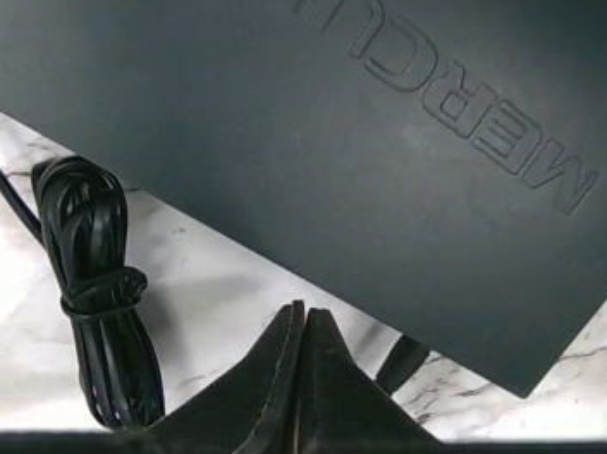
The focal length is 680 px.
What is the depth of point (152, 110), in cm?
12.4
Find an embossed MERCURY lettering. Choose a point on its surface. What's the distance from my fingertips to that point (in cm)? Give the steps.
Where the fingertips would meet: pixel (305, 325), depth ≈ 14.9 cm
Embossed MERCURY lettering: pixel (392, 50), depth ≈ 12.9 cm
Forward = object depth − fingertip depth = 12.9 − 14.9 = -2.0 cm
Right of the fingertips ≈ 1.8 cm
Down from the fingertips ≈ -5.5 cm
Distance = √(forward² + right² + down²) = √((-2.0)² + 1.8² + (-5.5)²) = 6.1 cm
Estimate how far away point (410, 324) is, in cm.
15.4
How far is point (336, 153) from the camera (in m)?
0.14
